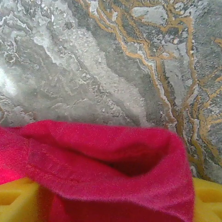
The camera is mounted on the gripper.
Question: From the tips of the fingers, how far is it to the shirt near (93,157) in cm? Roughly is fine. Reply in plain English.
Answer: The shirt near (93,157) is 2 centimeters away.

